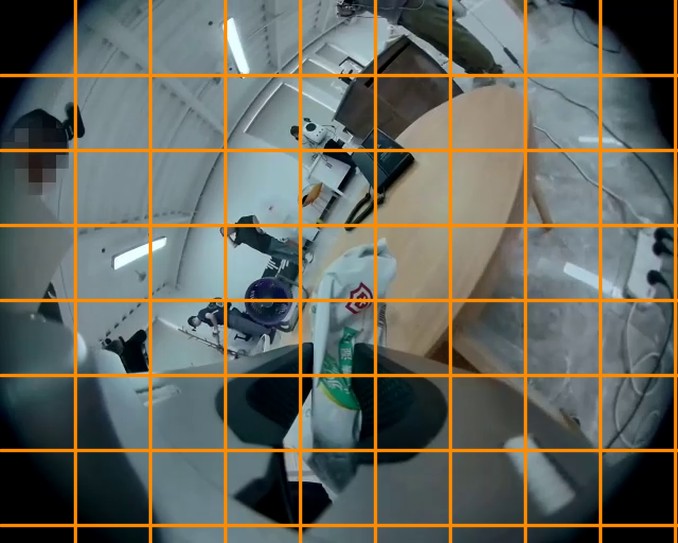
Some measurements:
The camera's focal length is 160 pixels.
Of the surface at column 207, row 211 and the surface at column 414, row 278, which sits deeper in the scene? Of the surface at column 207, row 211 and the surface at column 414, row 278, the one farther from the camera is the surface at column 207, row 211.
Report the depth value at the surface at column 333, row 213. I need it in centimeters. The camera is separated from the surface at column 333, row 213 by 285 cm.
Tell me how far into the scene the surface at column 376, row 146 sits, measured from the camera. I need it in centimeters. In this image, the depth of the surface at column 376, row 146 is roughly 36 cm.
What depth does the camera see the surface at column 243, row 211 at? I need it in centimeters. The camera is separated from the surface at column 243, row 211 by 297 cm.
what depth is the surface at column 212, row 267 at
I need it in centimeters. The depth at the surface at column 212, row 267 is 319 cm.
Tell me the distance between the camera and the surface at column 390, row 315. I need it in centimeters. The surface at column 390, row 315 appears at a camera distance of 20 cm.
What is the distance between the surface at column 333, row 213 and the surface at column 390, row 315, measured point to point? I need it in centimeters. The surface at column 390, row 315 lies at a distance from the surface at column 333, row 213 of about 285 cm.
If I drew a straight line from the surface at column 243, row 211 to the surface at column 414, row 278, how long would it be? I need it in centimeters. Between the surface at column 243, row 211 and the surface at column 414, row 278, the distance is 366 cm.
